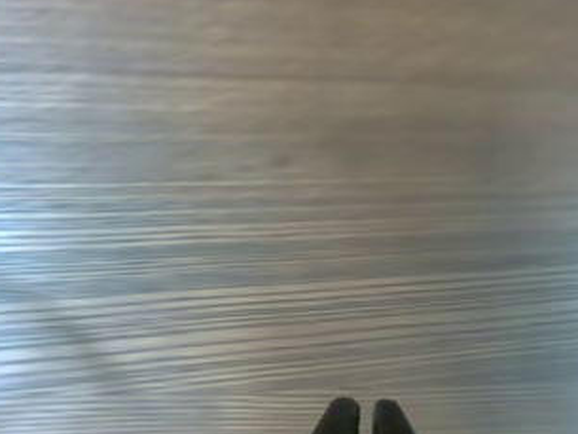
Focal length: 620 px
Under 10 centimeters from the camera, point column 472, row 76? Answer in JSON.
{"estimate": false}

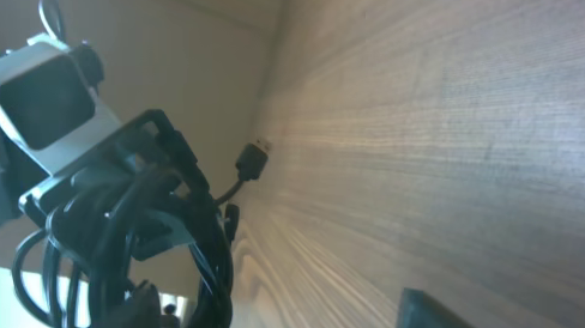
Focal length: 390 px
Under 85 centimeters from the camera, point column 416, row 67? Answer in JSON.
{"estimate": true}

